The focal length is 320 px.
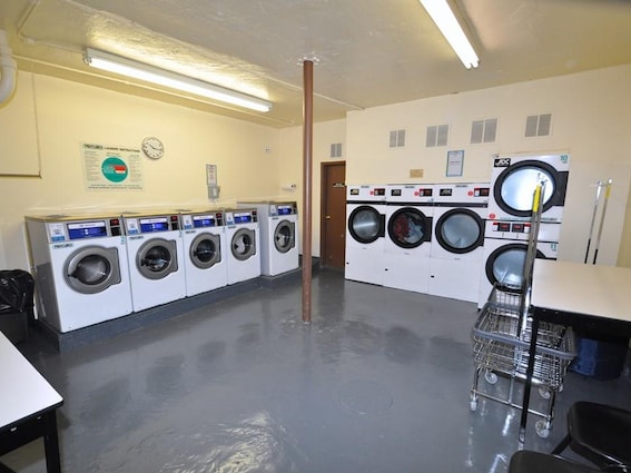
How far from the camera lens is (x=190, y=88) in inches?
145

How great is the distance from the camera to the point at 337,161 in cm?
585

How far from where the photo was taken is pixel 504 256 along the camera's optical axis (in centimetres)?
385

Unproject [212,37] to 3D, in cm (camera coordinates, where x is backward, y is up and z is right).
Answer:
(-277, 177, -92)

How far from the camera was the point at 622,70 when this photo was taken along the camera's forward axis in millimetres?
3430

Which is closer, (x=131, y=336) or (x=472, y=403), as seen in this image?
(x=472, y=403)

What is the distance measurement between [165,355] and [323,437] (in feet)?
5.72

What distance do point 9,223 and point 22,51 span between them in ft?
5.79

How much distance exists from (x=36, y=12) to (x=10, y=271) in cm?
246

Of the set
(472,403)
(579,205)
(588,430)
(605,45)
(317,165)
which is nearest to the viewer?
(588,430)

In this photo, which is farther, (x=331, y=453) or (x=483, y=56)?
(x=483, y=56)

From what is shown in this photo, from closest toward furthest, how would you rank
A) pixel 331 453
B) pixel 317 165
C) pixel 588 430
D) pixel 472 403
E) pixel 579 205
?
pixel 588 430 → pixel 331 453 → pixel 472 403 → pixel 579 205 → pixel 317 165

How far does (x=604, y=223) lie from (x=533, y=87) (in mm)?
1768

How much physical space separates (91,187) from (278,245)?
2.66 m

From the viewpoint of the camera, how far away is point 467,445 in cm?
196

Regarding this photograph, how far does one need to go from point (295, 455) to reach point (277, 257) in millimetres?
3394

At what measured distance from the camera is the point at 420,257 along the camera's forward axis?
469 cm

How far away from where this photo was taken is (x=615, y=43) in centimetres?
293

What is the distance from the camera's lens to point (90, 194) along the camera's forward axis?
3.96 m

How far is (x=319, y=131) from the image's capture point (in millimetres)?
5994

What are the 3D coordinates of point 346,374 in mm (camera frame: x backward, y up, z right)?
(-2661, -1158, 256)

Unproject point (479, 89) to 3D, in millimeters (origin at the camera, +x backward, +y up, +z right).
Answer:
(-4215, 1925, 2133)

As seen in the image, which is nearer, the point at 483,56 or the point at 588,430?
the point at 588,430
